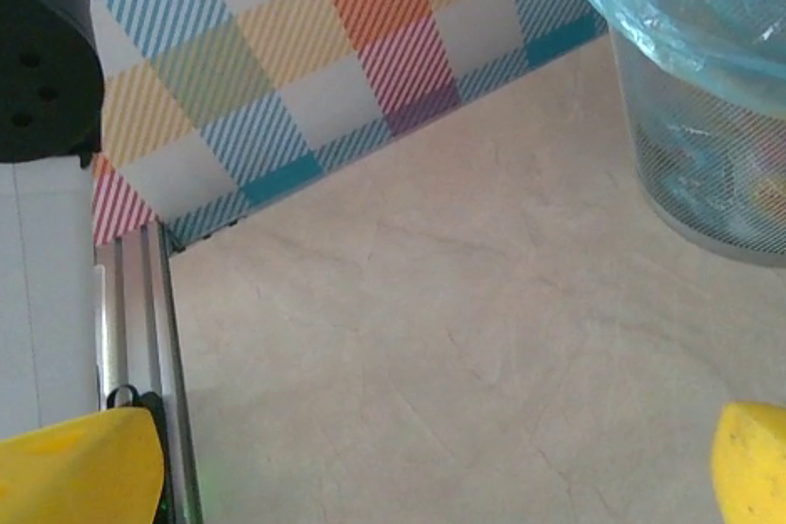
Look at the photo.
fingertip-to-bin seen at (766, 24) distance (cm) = 28.0
